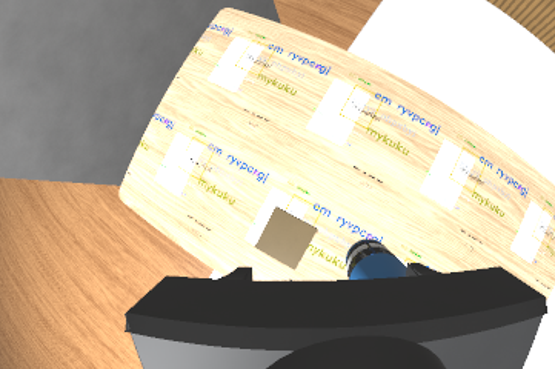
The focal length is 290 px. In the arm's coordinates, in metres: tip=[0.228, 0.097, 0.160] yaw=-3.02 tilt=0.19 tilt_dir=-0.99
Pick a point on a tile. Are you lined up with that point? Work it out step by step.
Tile: pixel (285, 237)
Spot straight below the gripper: (333, 235)
Error right in the image ~ -0.055 m
Error up in the image ~ 0.000 m
Image right, in the arm's axes = (cos(yaw), sin(yaw)) = (cos(-3.02), sin(-3.02)) = (-0.993, -0.121)
Image up, in the arm's axes = (-sin(yaw), cos(yaw)) = (0.121, -0.993)
Move = error right * image right + error up * image up = -0.055 * (-0.993, -0.121) + 0.000 * (0.121, -0.993) = (0.055, 0.007) m
New position = tip + move = (0.228, 0.097) + (0.055, 0.007) = (0.283, 0.104) m
Distance to move = sqrt(0.055**2 + 0.007**2) = 0.055 m
Lined up (within 0.02 m)? 0.055 >= 0.02, so no
